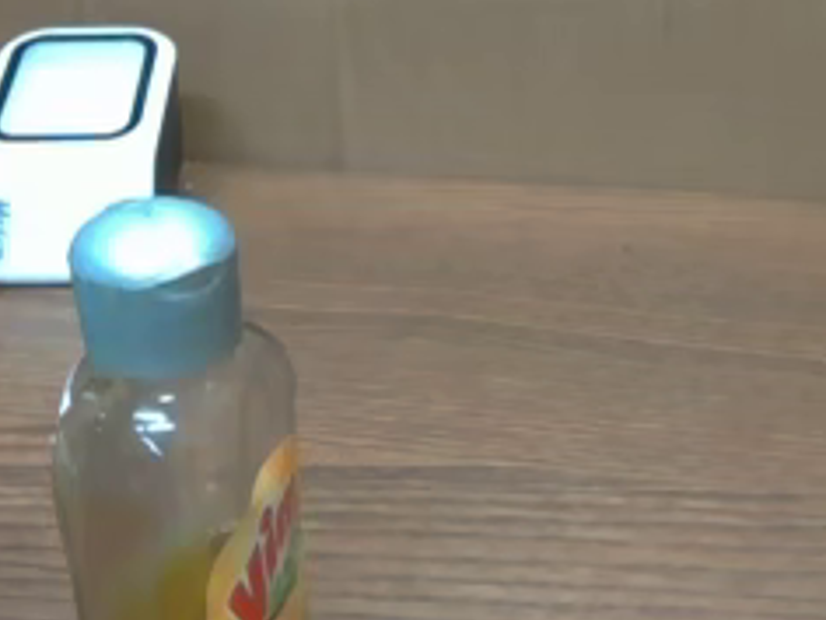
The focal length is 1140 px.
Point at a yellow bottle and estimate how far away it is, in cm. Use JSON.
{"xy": [173, 450], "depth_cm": 21.5}
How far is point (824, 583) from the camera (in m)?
0.354
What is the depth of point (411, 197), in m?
0.615
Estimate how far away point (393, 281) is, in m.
0.532
